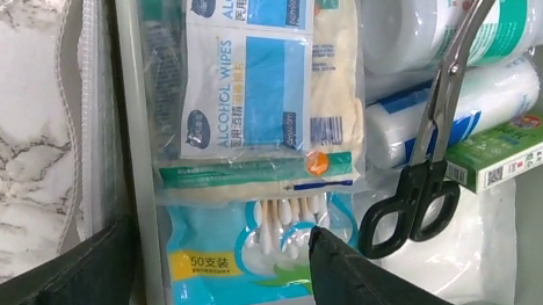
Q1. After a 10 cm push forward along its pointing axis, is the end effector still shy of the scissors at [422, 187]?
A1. no

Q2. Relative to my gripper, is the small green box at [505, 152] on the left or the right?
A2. right

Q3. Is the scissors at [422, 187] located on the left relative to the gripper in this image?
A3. no

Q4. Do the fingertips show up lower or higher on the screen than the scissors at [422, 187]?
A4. lower

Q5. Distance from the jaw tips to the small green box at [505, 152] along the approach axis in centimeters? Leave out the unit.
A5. 6.3

